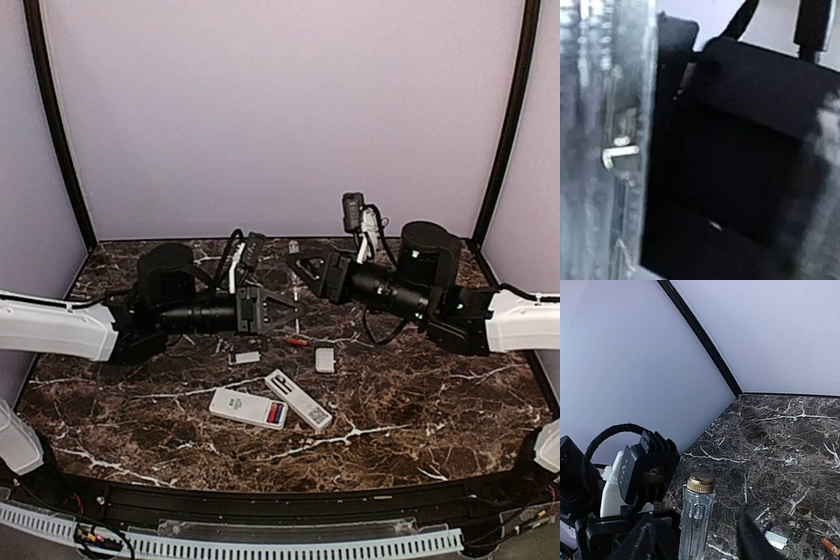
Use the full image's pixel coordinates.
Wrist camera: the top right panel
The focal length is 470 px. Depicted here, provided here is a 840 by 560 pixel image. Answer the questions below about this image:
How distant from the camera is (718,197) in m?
0.12

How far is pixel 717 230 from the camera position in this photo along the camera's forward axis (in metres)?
0.12

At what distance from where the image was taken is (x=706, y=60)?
0.12 metres

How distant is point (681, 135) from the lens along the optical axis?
4.83 inches

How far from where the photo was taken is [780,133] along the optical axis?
0.376 feet

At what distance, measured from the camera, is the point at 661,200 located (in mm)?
124

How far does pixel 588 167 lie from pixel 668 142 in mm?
66

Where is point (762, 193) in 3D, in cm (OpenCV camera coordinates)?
(1.6, 1.3, 11.5)

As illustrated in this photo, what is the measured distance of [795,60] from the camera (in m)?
0.12

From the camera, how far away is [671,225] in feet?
0.40

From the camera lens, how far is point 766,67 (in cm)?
11.8

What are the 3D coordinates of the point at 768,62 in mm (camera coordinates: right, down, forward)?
(18, -20, 119)

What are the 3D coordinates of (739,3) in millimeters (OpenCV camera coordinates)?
(61, -187, 635)
